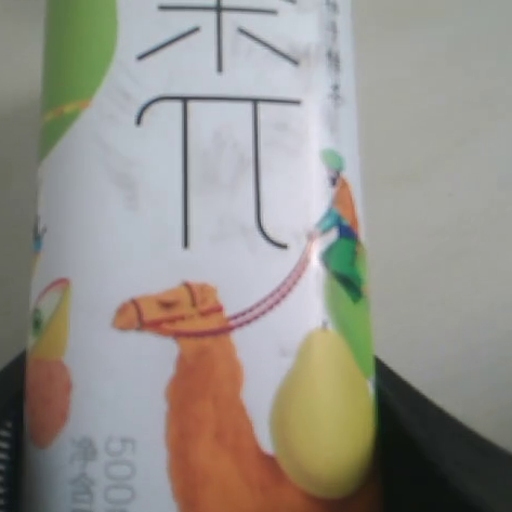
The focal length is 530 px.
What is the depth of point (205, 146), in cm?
8.2
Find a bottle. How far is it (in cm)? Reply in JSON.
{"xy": [200, 386], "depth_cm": 7.6}
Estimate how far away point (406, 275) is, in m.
0.15
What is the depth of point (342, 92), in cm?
9.2
